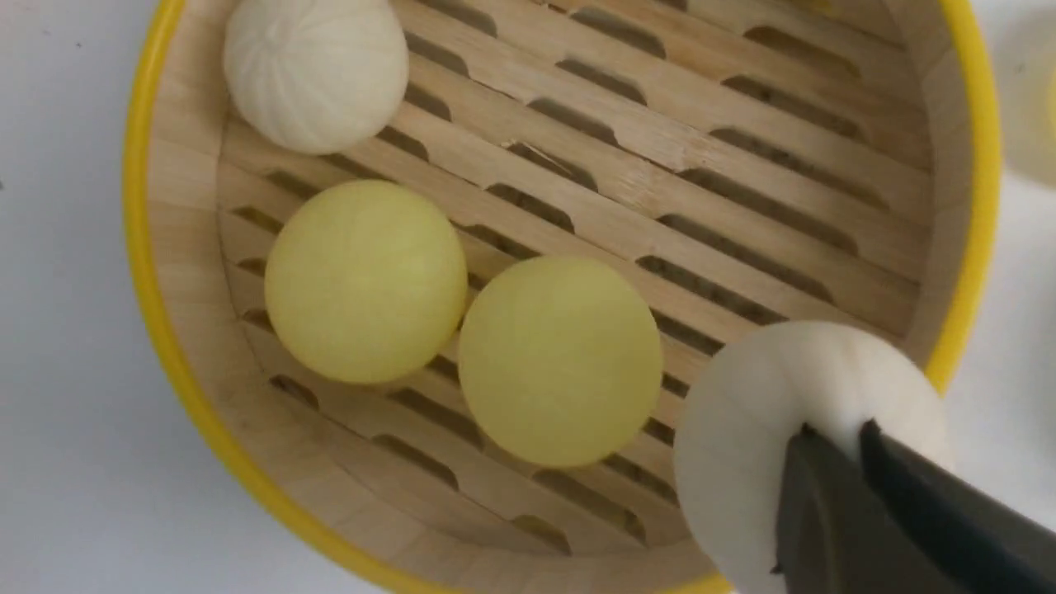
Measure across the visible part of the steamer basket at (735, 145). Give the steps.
True size ≈ 21.0 cm
Opposite edges: (139, 297), (979, 297)
Size in the image = 979 - 139 = 840 px
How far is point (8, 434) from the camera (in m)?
0.297
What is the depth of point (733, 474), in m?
0.116
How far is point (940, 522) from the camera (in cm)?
8.6
